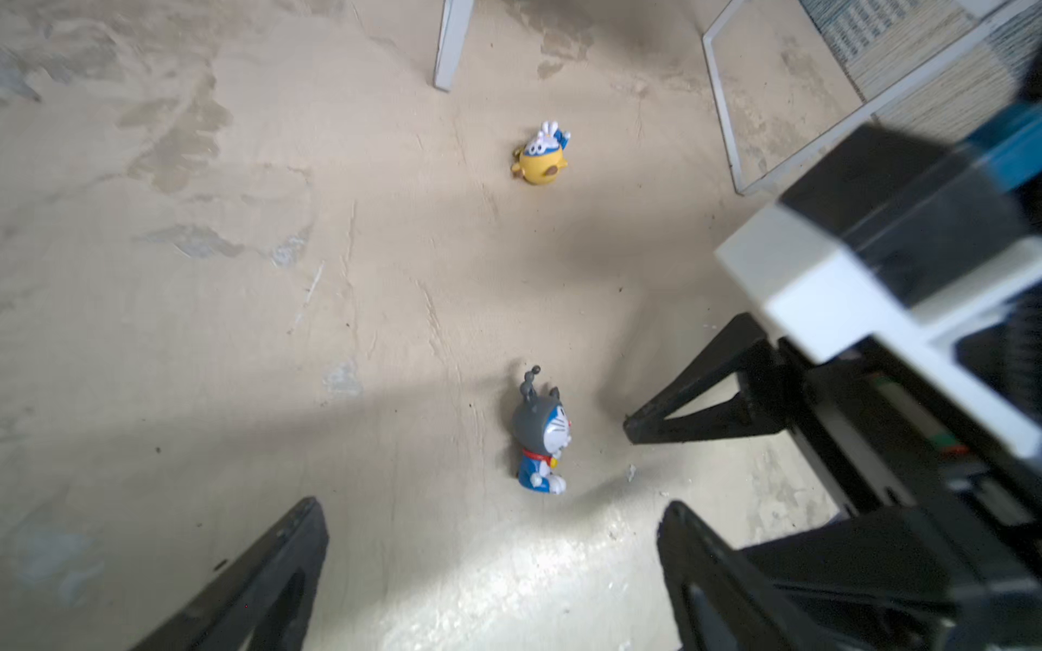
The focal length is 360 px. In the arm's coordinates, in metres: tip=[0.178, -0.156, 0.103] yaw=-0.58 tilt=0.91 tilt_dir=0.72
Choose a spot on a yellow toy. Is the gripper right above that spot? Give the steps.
Yellow toy: pixel (543, 158)
Going straight down, the gripper lands at: (433, 504)
Offset right in the picture ≈ 0.052 m
Offset up in the picture ≈ 0.188 m
Picture right, in the arm's axes = (cos(yaw), sin(yaw)) = (cos(-0.58), sin(-0.58)) = (0.836, -0.548)
Picture up, in the arm's axes = (-sin(yaw), cos(yaw)) = (0.548, 0.836)
Move = offset right × picture right + offset up × picture up = 0.052 × (0.836, -0.548) + 0.188 × (0.548, 0.836) = (0.146, 0.129) m
Target = tip + move = (0.178, -0.156) + (0.146, 0.129) = (0.324, -0.027) m
Distance to move = √(0.146² + 0.129²) = 0.195 m
Lined up (within 0.02 m)? 0.195 ≥ 0.02, so no
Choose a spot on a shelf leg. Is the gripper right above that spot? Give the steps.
Shelf leg: pixel (451, 45)
Going straight down, the gripper lands at: (433, 504)
Offset right in the picture ≈ -0.013 m, ignoring height (the point only appears right of the landing spot because of the viewpoint)
Offset up in the picture ≈ 0.243 m
Picture right, in the arm's axes = (cos(yaw), sin(yaw)) = (cos(-0.58), sin(-0.58)) = (0.836, -0.548)
Picture up, in the arm's axes = (-sin(yaw), cos(yaw)) = (0.548, 0.836)
Move = offset right × picture right + offset up × picture up = -0.013 × (0.836, -0.548) + 0.243 × (0.548, 0.836) = (0.122, 0.210) m
Target = tip + move = (0.178, -0.156) + (0.122, 0.210) = (0.300, 0.054) m
Distance to move = √(0.122² + 0.210²) = 0.243 m
Lined up (within 0.02 m)? 0.243 ≥ 0.02, so no
